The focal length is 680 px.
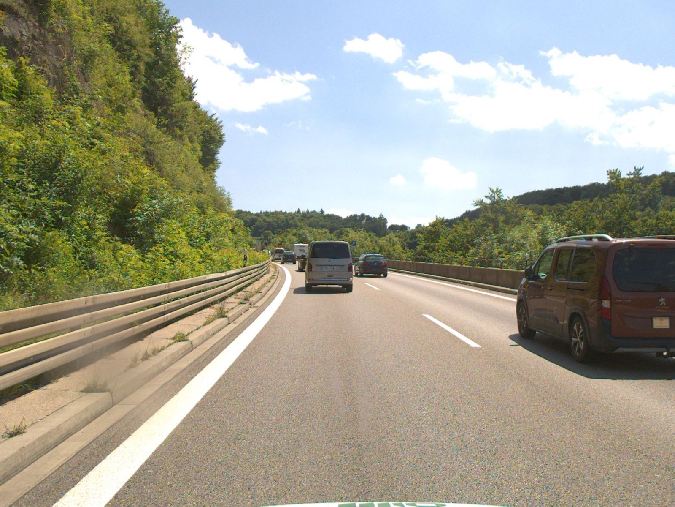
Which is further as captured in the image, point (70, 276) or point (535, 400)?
point (70, 276)

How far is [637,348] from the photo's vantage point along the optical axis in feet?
27.9

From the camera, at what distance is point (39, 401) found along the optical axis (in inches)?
251

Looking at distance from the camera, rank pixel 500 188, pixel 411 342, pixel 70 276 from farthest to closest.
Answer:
pixel 500 188 → pixel 411 342 → pixel 70 276

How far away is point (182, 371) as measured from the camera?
888 centimetres

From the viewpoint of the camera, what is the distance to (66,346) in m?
7.48

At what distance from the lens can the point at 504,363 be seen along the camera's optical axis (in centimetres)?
959

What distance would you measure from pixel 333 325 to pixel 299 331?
1.26m

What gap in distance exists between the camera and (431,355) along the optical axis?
10.3 meters

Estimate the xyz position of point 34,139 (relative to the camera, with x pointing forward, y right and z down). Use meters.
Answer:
(12.30, -5.41, -1.93)

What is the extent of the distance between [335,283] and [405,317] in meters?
9.81

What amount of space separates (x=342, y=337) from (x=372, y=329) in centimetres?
136

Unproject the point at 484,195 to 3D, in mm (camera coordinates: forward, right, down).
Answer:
(61401, 13305, -5002)

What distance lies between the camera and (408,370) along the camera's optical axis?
29.3 feet

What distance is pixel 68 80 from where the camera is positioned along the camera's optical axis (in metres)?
21.7

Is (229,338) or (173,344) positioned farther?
(229,338)

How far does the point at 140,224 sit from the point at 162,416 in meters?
11.8

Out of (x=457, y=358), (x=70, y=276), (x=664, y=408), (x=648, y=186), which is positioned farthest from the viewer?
(x=648, y=186)

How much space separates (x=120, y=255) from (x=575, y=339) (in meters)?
9.51

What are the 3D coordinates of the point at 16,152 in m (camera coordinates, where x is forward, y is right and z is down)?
(10.81, -5.03, -1.50)

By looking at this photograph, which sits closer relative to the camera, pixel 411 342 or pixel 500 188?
pixel 411 342

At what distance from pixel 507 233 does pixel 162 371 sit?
149ft

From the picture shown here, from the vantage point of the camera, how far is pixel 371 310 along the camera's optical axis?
1833cm
